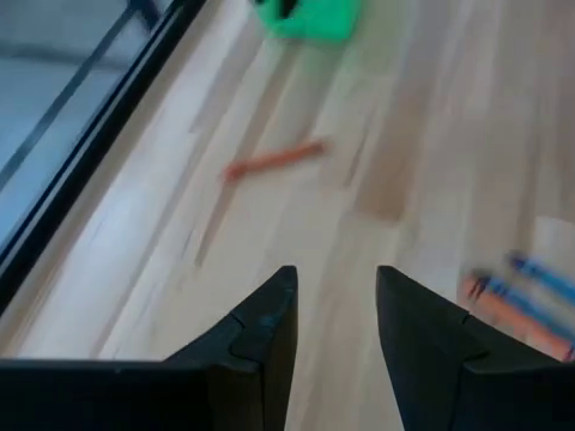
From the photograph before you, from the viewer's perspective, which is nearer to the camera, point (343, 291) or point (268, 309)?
point (268, 309)

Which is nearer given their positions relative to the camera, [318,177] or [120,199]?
[318,177]

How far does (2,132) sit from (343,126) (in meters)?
1.999

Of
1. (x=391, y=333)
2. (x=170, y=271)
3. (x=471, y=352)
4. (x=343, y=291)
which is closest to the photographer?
(x=471, y=352)

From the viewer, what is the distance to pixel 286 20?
0.376 m

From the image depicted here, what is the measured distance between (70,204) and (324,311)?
0.242m

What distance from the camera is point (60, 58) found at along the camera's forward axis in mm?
1986

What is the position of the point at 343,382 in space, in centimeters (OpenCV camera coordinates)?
(3.4, 10.3, 23.6)

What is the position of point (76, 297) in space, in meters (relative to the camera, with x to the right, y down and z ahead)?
(-0.161, 0.063, 0.301)

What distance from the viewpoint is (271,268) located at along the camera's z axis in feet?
0.923

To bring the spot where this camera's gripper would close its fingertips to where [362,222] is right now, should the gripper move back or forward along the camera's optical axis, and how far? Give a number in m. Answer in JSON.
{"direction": "forward", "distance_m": 0.176}

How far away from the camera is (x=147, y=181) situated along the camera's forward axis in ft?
1.126

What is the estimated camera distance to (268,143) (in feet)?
1.108

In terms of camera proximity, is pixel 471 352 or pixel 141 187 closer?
pixel 471 352

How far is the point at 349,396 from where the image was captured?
0.231 meters

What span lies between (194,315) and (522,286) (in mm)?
220

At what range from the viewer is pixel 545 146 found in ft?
0.932

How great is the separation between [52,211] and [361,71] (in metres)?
0.298

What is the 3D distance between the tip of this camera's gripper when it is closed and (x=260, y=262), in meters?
0.180

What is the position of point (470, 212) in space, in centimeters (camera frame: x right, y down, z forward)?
(13.1, -0.2, 27.1)

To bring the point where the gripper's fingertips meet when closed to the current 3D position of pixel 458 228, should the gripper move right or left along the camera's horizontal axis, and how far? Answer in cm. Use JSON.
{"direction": "right", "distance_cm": 10.5}

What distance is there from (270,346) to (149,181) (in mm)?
308

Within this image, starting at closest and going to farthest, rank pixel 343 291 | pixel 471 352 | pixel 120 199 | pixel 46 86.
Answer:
pixel 471 352 → pixel 343 291 → pixel 120 199 → pixel 46 86

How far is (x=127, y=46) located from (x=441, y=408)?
2.199 meters

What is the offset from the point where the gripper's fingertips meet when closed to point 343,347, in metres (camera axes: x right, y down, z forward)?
(0.020, 0.065, 0.137)

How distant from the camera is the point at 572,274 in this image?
23.8 cm

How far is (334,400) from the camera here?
232mm
